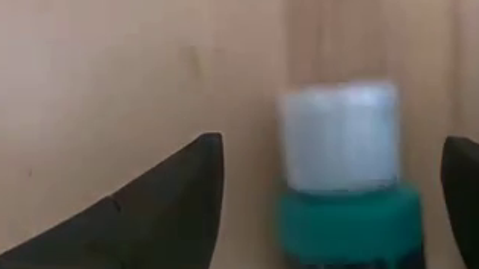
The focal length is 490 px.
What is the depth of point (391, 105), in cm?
10.9
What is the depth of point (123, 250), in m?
0.061
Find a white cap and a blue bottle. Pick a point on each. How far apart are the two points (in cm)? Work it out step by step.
White cap: at (338, 117), depth ≈ 10.4 cm
Blue bottle: at (352, 237), depth ≈ 10.0 cm
Offset in the image plane ≈ 2.4 cm
Depth offset = 10.4 - 10.0 = 0.4 cm
Straight-line distance = sqrt(offset in the image plane^2 + depth offset^2) = sqrt(2.4^2 + 0.4^2) = 2.4 cm
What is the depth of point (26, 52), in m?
0.110
